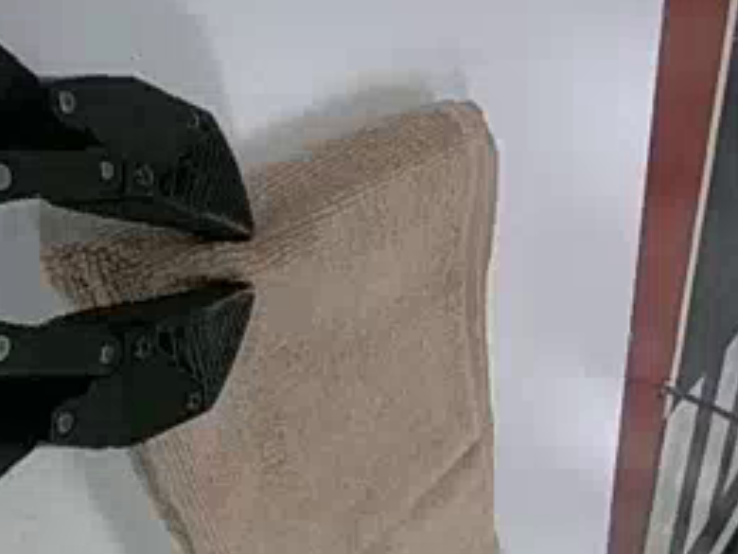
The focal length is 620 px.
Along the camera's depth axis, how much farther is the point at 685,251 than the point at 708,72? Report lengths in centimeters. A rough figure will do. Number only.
42

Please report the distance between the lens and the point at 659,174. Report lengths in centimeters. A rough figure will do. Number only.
245

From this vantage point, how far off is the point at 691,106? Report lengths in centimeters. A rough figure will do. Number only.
245

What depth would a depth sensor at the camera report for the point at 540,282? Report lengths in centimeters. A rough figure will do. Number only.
39

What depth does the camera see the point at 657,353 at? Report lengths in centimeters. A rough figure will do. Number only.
305

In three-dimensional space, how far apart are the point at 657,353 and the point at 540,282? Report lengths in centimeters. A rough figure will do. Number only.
303

